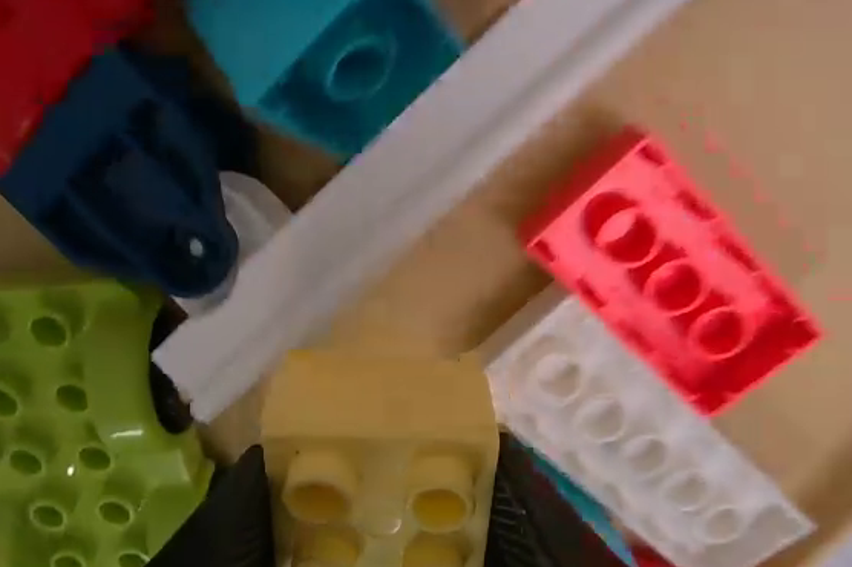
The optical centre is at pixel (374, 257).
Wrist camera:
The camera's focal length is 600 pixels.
Q: Output the position of the white bar relative to the camera: x, y, z in inches, axes x forward, y left, z up.
A: (3.6, -0.4, 0.6)
